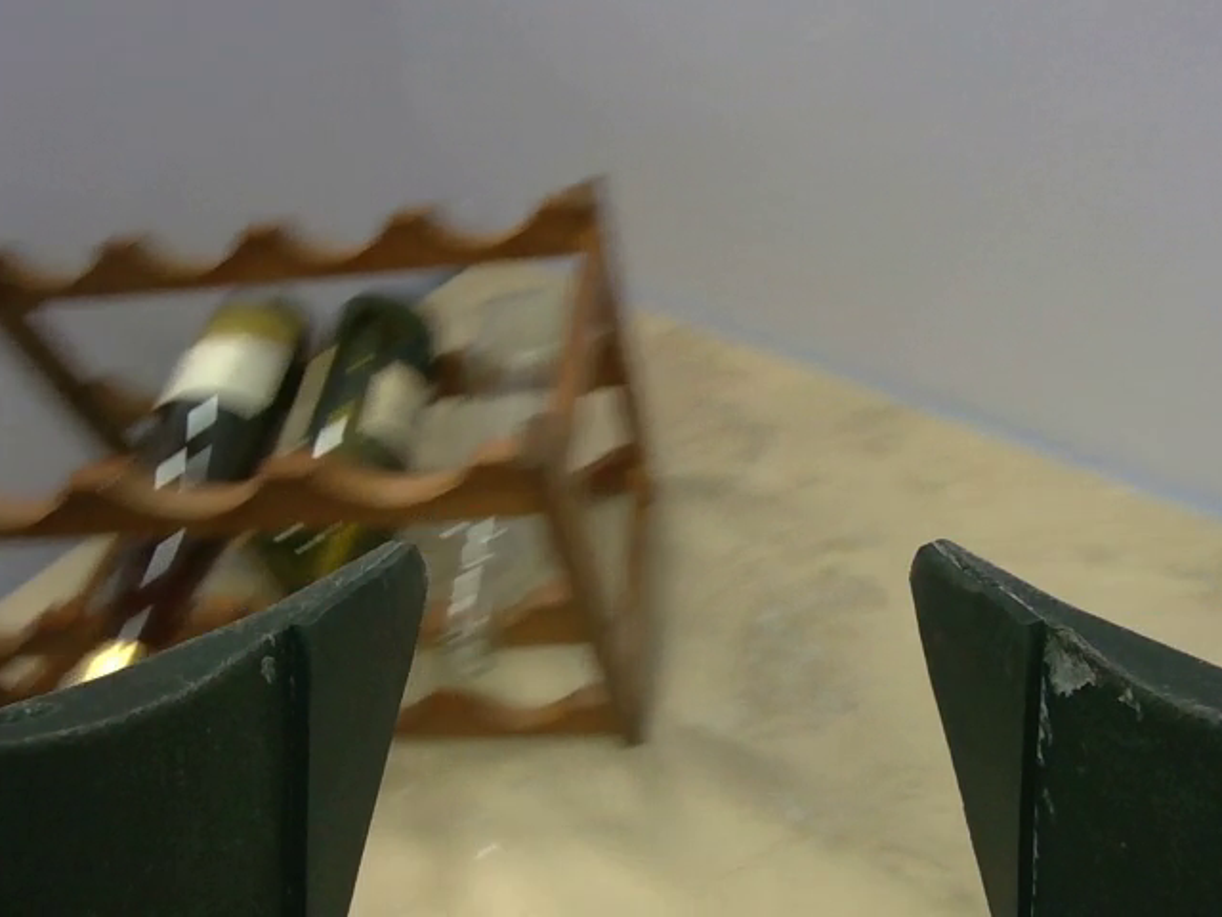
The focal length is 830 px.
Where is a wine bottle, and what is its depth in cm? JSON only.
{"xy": [354, 415], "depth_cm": 48.2}
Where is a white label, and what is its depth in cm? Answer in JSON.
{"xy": [230, 367], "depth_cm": 52.1}
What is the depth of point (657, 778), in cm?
51.4
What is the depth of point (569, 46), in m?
0.695
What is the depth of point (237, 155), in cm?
73.8
